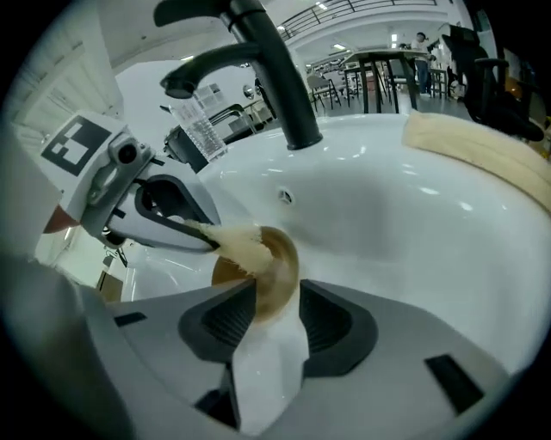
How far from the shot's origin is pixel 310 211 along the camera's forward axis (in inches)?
5.61

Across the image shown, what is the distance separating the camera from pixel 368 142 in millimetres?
98

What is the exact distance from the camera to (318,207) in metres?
0.133

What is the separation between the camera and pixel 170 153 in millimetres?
2061

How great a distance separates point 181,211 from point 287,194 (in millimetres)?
128

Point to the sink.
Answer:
(396, 228)

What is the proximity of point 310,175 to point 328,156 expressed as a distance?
27 mm

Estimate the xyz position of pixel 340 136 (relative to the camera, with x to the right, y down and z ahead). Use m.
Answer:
(0.072, -0.089, 0.121)

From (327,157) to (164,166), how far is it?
6.95 inches

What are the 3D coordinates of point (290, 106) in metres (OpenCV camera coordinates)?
(0.015, -0.114, 0.109)

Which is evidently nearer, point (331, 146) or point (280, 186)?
point (331, 146)

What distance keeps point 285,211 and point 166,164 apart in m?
0.157

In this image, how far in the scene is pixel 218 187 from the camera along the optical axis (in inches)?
10.11

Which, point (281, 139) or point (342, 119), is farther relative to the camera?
point (281, 139)

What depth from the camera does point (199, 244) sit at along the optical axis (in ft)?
0.364

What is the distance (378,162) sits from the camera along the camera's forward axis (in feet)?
0.280

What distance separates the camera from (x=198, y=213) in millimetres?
121

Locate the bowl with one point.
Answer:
(283, 265)
